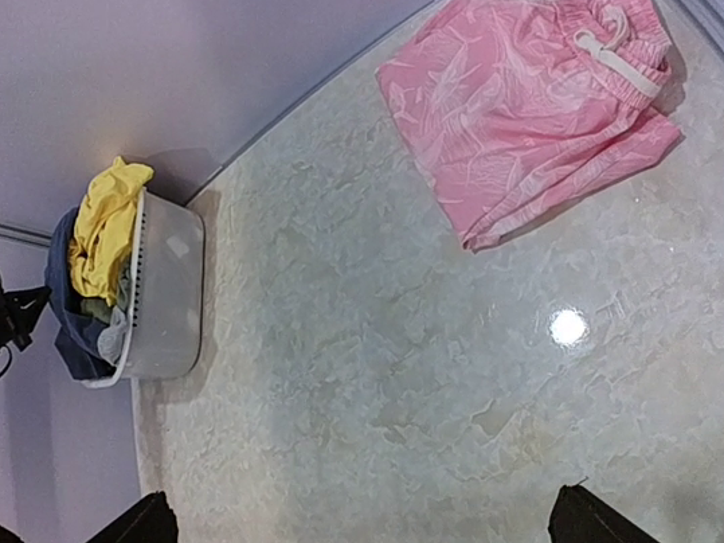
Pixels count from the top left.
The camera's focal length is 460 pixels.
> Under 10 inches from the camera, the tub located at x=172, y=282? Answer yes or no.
no
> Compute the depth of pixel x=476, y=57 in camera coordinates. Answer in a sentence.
From the viewpoint of this photo, pixel x=476, y=57 is 18.1 inches away.
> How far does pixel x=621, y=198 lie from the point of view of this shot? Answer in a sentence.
Seen from the camera, pixel x=621, y=198 lies at a depth of 14.0 inches.
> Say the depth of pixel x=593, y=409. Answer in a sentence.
The distance from the camera to pixel x=593, y=409 is 13.3 inches.
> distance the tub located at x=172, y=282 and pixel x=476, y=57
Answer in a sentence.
The 3D distance between the tub located at x=172, y=282 and pixel x=476, y=57 comes to 21.3 inches.
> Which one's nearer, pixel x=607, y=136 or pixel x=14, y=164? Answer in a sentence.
Checking pixel x=607, y=136 against pixel x=14, y=164, the one with less depth is pixel x=607, y=136.
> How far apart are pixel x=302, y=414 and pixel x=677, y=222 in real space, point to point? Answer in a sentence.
Pixel x=302, y=414 and pixel x=677, y=222 are 18.1 inches apart.
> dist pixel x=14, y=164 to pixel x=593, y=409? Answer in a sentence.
The distance of pixel x=14, y=164 from pixel x=593, y=409 is about 37.2 inches.
